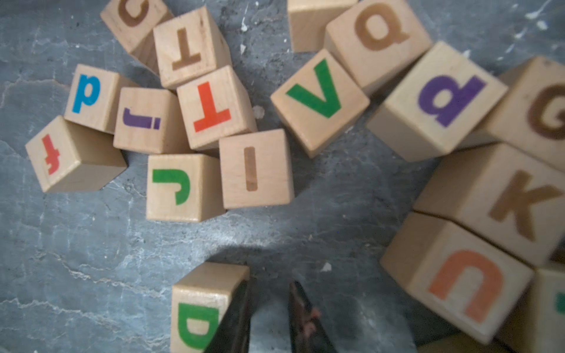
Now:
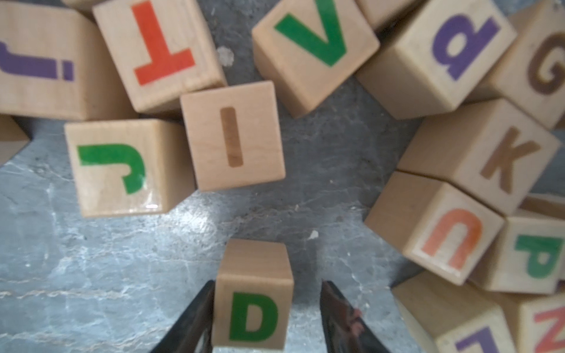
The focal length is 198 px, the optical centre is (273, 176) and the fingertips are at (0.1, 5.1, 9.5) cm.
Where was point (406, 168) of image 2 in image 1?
[419, 208]
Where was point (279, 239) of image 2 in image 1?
[293, 266]
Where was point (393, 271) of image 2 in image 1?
[418, 325]
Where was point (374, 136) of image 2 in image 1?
[386, 177]
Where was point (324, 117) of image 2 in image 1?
[336, 158]
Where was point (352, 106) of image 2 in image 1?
[363, 149]
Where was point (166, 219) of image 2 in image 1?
[201, 234]
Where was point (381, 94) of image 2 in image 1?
[387, 139]
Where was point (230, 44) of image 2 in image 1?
[262, 104]
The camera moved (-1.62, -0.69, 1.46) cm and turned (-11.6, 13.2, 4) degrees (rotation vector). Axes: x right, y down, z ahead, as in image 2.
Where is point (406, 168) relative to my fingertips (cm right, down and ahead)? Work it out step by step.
Same point in image 1: (419, 208)
Lens distortion: small
Without the rotation = (419, 208) rotated by (11.6, -13.2, -4) degrees = (357, 159)
Parallax in x = 357 - 406 = -49 px
Pixels from centre = 357 - 273 = 84 px
Depth = (focal length × move right - pixels from centre × move ahead) / parallax = (198 × (-1.62) - 84 × 1.46) / (-49) = (-320.76 - 122.64) / (-49) = -443.4 / (-49) = 9.0 cm
Right of the camera = (x - centre x) × depth / focal length = (406 - 273) × 9.0 / 198 = 6.0 cm
Down from the camera = (y - centre y) × depth / focal length = (168 - 176) × 9.0 / 198 = -0.4 cm
Offset = (right, down, depth) - fingertips = (6.0, -0.4, 9.0) - (0.1, 5.1, 9.5) = (5.9, -5.5, -0.5) cm
If I closed now, would that point be between the fingertips? no
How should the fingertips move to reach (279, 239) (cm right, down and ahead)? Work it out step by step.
Same point in image 1: (293, 266)
Lens distortion: small
Without the rotation = (293, 266) rotated by (11.6, -13.2, -4) degrees = (252, 221)
Parallax in x = 252 - 279 = -27 px
Pixels from centre = 252 - 273 = -21 px
Depth = (focal length × move right - pixels from centre × move ahead) / parallax = (198 × (-1.62) - (-21) × 1.46) / (-27) = (-320.76 - (-30.66)) / (-27) = -290.1 / (-27) = 10.7 cm
Right of the camera ≈ 0.4 cm
Down from the camera ≈ 3.1 cm
Offset = (right, down, depth) - fingertips = (0.4, 3.1, 10.7) - (0.1, 5.1, 9.5) = (0.3, -2.0, 1.2) cm
If I closed now, would that point be between the fingertips? no
